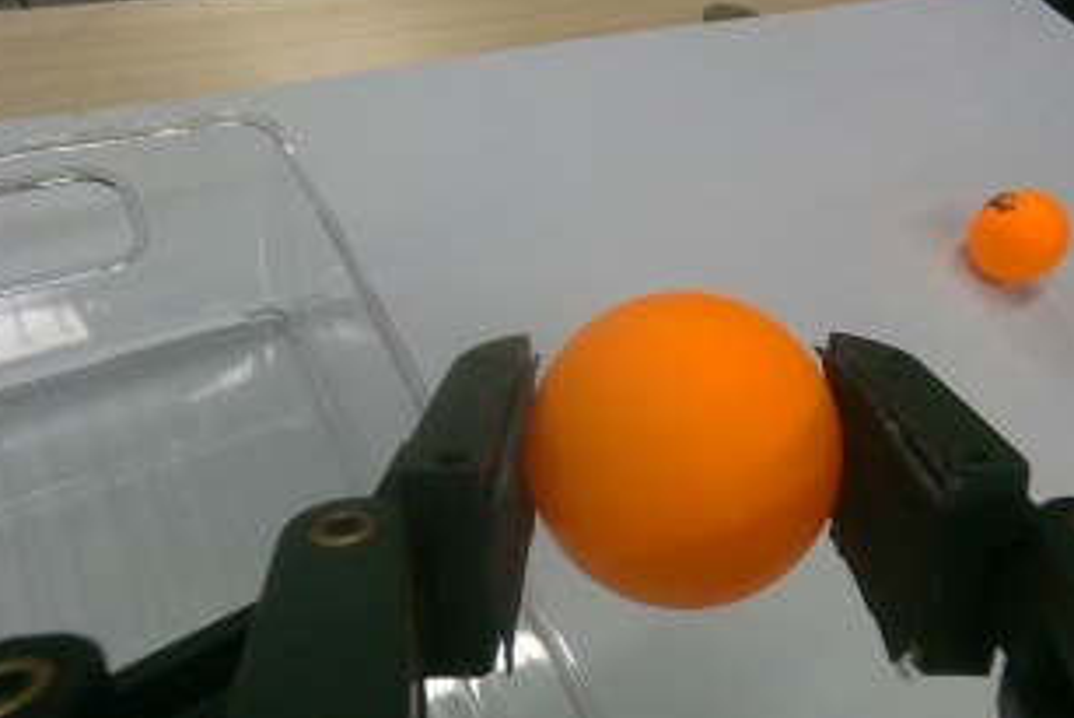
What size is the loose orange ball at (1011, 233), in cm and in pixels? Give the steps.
True size ≈ 4.0 cm
Edge pixels: (983, 205), (1050, 272)
Size in pixels = √((1050 - 983)² + (272 - 205)²) = 95 px
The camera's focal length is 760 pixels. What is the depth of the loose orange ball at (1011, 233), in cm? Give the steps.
Depth = focal length · true size / size in pixels = 760 · 4.0 / 95 = 32.0 cm
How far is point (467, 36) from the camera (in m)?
0.394
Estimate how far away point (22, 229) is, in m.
0.242
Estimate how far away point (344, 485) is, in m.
0.219
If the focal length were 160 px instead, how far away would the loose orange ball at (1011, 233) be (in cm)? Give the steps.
Depth = focal length · true size / size in pixels = 160 · 4.0 / 95 = 6.7 cm
